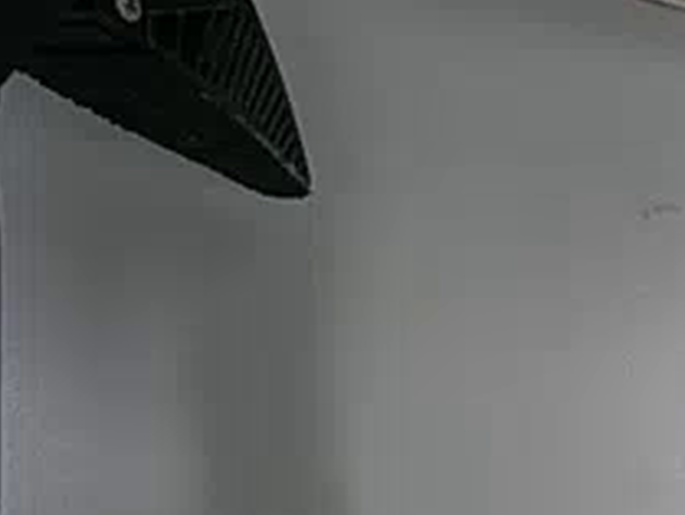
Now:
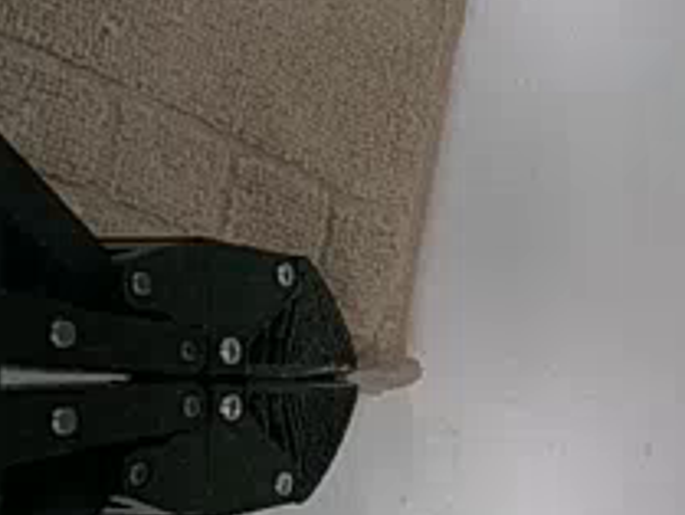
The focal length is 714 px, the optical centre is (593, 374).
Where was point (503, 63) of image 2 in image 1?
out of view
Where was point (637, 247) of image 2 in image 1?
out of view
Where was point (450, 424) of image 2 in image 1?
out of view
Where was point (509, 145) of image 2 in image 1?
out of view
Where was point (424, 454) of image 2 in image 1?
out of view
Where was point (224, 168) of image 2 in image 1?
out of view
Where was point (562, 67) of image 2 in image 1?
out of view
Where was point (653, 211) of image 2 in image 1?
out of view
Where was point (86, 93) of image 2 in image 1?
out of view
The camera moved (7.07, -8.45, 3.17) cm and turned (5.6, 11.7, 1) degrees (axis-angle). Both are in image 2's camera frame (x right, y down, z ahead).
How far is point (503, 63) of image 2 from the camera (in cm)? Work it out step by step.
Match in image 1: out of view, so can't triangulate
Depth by eye ≈ 26.6 cm
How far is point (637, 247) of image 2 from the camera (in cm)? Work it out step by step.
Match in image 1: out of view, so can't triangulate
Depth by eye ≈ 31.3 cm
